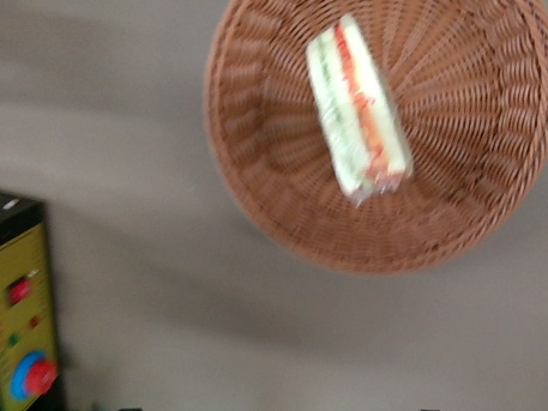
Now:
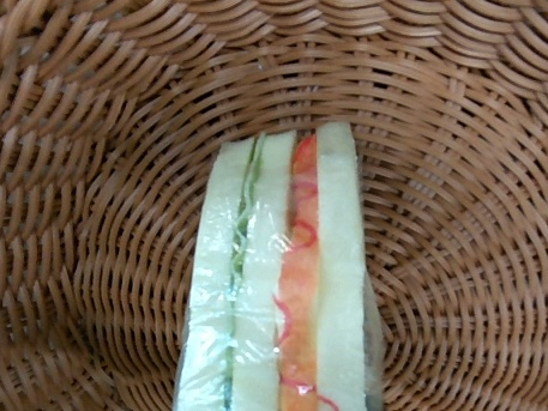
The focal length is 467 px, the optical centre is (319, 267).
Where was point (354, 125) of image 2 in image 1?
[355, 16]
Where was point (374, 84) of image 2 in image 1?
out of view
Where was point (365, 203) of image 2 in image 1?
[371, 48]
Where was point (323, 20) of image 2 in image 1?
out of view
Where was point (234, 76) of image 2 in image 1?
[302, 15]
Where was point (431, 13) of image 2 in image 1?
out of view
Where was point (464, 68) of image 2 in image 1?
out of view
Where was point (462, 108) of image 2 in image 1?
out of view
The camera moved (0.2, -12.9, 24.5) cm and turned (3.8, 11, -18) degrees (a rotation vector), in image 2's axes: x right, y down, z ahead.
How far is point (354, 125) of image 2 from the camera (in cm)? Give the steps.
Same point in image 1: (355, 16)
Lens distortion: small
Corrected for the turn = (355, 16) rotated by (-3.8, -11, 18) degrees = (335, 65)
Parallax in y = 65 - 125 = -60 px
Pixels from centre = 65 - 267 = -202 px
Depth = (focal length · move down - pixels from centre · move ahead) / parallax = (467 · (-12.9) - (-202) · 24.5) / (-60) = (-6024.3 - (-4949)) / (-60) = -1075.3 / (-60) = 17.9 cm
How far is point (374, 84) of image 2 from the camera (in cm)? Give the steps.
Same point in image 1: out of view, so can't triangulate
Depth by eye ≈ 16.4 cm
